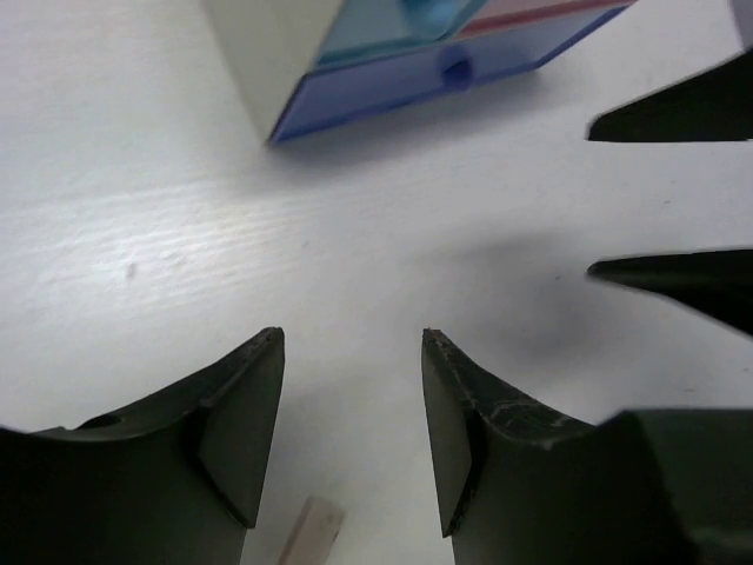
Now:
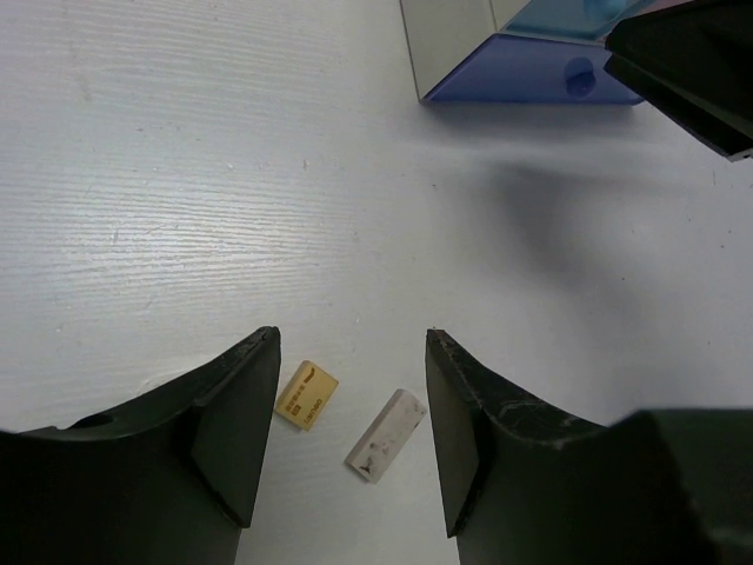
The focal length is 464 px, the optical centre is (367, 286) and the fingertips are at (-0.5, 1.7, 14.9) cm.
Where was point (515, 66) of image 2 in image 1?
[363, 85]
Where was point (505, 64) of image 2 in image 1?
[345, 88]
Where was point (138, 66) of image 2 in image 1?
out of view
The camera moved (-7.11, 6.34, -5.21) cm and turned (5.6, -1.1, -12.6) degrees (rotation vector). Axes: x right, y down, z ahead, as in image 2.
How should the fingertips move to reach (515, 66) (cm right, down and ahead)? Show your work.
Same point in image 1: (363, 85)
Lens distortion: small
Without the rotation = (363, 85) rotated by (-5.6, 1.1, 12.6) degrees = (409, 141)
Disparity in x = 409 - 515 = -106 px
Pixels from centre = 409 - 367 = 42 px
Depth = (focal length · move right - pixels from centre · move ahead) / disparity = (464 · (-7.11) - 42 · (-5.21)) / (-106) = (-3299.04 - (-218.82)) / (-106) = -3080.22 / (-106) = 29.1 cm
Right of the camera ≈ 9.4 cm
Down from the camera ≈ -14.0 cm
Offset = (right, down, depth) - fingertips = (9.4, -14.0, 29.1) - (-0.5, 1.7, 14.9) = (9.9, -15.7, 14.2) cm
Between the fingers? no
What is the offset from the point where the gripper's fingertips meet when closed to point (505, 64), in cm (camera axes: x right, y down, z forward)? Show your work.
Same point in image 1: (345, 88)
Lens distortion: small
Without the rotation = (345, 88) rotated by (-5.6, 1.1, 12.6) degrees = (392, 140)
Disparity in x = 392 - 505 = -113 px
Pixels from centre = 392 - 367 = 25 px
Depth = (focal length · move right - pixels from centre · move ahead) / disparity = (464 · (-7.11) - 25 · (-5.21)) / (-113) = (-3299.04 - (-130.25)) / (-113) = -3168.79 / (-113) = 28.0 cm
Right of the camera ≈ 8.4 cm
Down from the camera ≈ -13.6 cm
Offset = (right, down, depth) - fingertips = (8.4, -13.6, 28.0) - (-0.5, 1.7, 14.9) = (8.9, -15.3, 13.1) cm
Between the fingers? no
